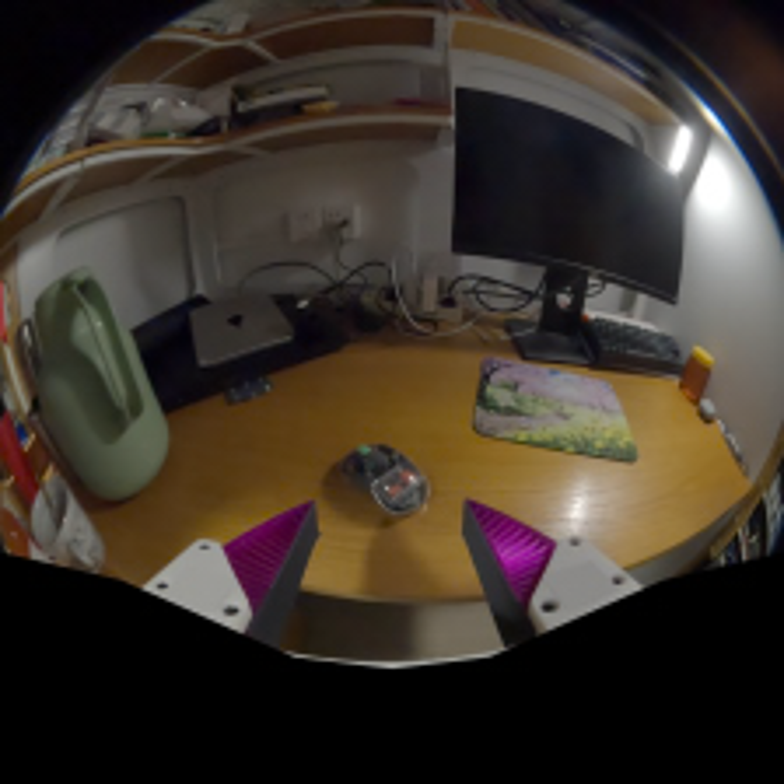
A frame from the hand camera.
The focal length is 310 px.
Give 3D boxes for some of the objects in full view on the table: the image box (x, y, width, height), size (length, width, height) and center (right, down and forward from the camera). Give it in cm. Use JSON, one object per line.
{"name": "transparent computer mouse", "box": [343, 444, 87, 70], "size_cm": [8.6, 5.3, 2.7], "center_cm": [-0.6, 9.0, 30.5]}

